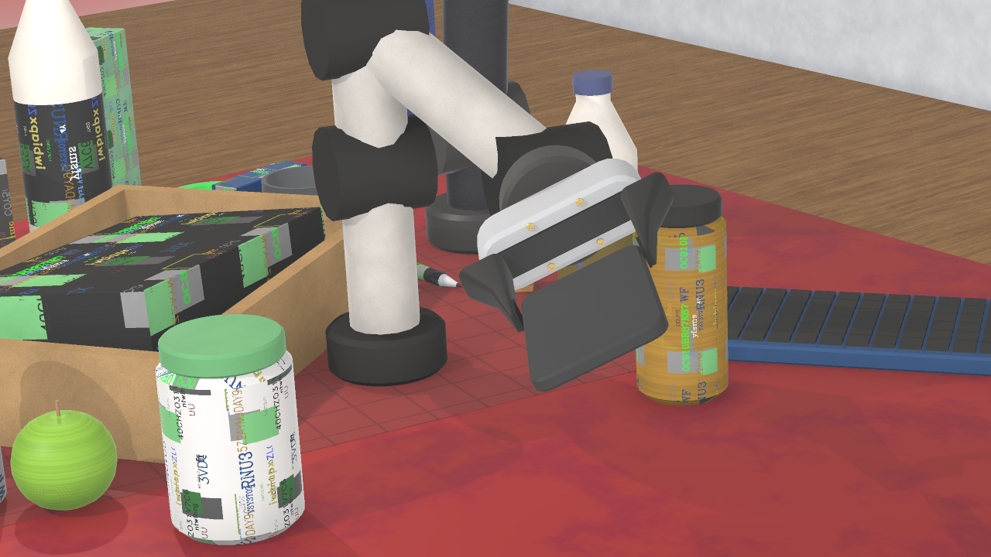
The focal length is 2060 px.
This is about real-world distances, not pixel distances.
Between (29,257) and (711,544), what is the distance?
66.3 cm

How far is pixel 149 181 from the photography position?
4501 mm

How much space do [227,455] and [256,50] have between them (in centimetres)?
462.4

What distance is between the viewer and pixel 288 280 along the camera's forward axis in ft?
4.939

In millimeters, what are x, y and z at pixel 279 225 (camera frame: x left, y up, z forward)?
(167, 41, 1595)

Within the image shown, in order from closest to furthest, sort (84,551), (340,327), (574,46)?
(84,551) < (340,327) < (574,46)

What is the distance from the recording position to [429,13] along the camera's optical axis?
342.5cm

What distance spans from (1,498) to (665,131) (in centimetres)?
348.0

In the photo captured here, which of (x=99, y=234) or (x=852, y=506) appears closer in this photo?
(x=852, y=506)

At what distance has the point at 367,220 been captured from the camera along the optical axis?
4.836 feet

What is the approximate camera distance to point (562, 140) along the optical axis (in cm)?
141.5

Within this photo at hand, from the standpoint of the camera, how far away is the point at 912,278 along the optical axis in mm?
1672

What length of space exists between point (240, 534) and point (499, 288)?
22.2 centimetres

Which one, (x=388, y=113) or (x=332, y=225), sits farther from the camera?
(x=332, y=225)

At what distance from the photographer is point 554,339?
1.077 metres

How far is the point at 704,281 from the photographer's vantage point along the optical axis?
1.404 metres

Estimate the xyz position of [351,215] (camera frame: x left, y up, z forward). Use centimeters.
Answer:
(10.3, 4.5, 146.9)

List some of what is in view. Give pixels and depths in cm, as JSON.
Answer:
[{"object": "jar", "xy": [689, 302], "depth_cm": 140.6}]
